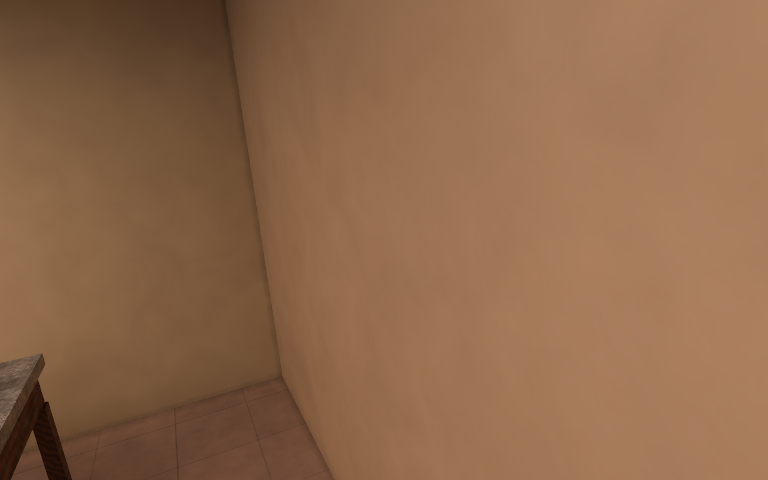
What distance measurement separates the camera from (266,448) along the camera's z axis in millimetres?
2721

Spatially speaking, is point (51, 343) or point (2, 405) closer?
point (2, 405)

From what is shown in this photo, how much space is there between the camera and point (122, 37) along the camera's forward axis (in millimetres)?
2645

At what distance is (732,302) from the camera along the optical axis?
18.82 inches

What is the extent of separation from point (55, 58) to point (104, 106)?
0.32 meters

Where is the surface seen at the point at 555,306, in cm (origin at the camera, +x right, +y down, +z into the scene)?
(26.4, 10.2, 71.4)

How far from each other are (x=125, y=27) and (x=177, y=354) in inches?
80.53

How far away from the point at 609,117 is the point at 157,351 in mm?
3195

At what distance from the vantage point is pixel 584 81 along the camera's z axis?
0.59 metres

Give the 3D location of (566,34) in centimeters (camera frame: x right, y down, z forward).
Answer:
(23.8, -26.8, 60.4)

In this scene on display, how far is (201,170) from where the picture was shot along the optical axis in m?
2.96

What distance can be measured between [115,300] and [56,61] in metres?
1.41

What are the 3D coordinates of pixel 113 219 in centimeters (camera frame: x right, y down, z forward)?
(-163.9, -12.4, 280.8)

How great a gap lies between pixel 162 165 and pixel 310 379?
159.2cm

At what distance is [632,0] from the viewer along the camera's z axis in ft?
1.69

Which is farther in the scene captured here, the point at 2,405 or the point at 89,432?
the point at 89,432

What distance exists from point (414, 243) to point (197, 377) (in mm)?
2687

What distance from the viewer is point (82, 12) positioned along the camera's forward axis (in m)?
2.54

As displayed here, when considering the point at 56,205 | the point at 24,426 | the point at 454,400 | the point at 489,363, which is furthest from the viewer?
the point at 56,205

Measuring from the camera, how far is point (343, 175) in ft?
4.83

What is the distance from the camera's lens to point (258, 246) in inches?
126.64

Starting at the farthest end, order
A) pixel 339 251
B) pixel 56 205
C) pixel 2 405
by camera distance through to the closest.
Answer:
pixel 56 205 > pixel 2 405 > pixel 339 251

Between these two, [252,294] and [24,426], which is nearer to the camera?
[24,426]
